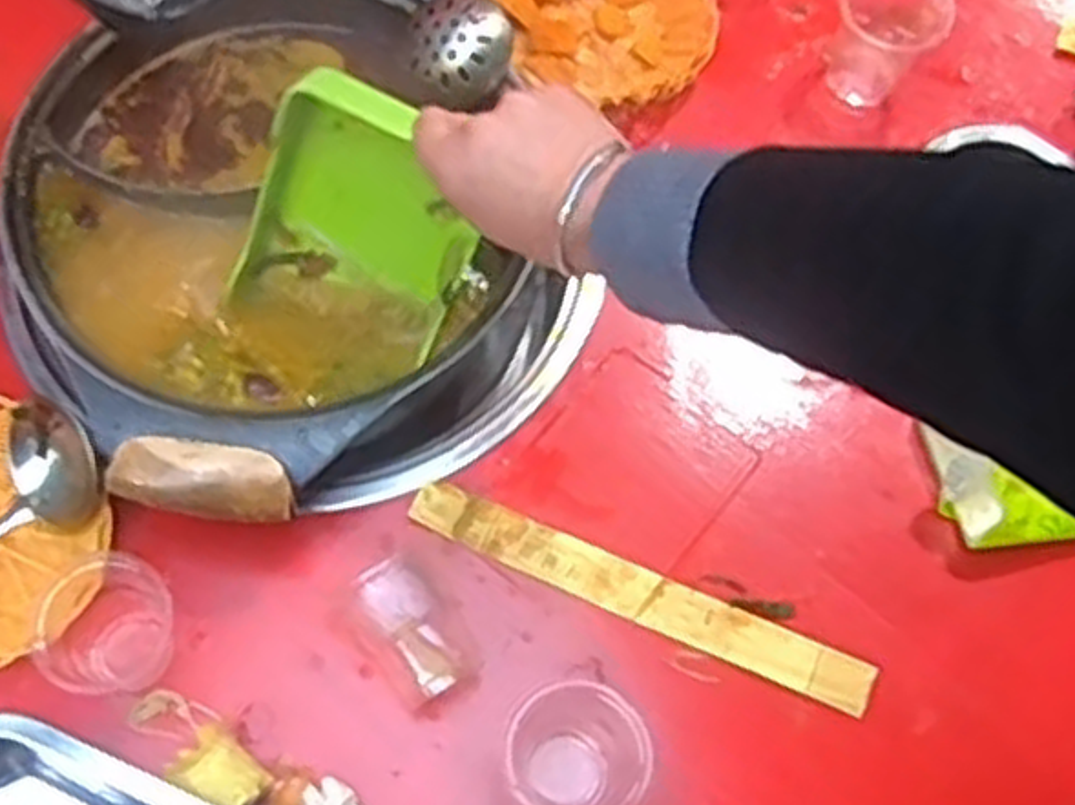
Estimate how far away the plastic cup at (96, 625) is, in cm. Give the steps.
Edges: (109, 553), (109, 698)
True size ≈ 7.4 cm
Apparent size = 698 − 553 = 145 px
Focal length ≈ 1250 px
Depth = focal length × true size / apparent size = 1250 × 7.4 / 145 = 63.8 cm
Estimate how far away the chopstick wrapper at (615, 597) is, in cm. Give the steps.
Edges: (413, 499), (872, 695)
True size ≈ 27.4 cm
Apparent size = √((872 − 413)² + (695 − 499)²) = 499 px
Depth = focal length × true size / apparent size = 1250 × 27.4 / 499 = 68.6 cm
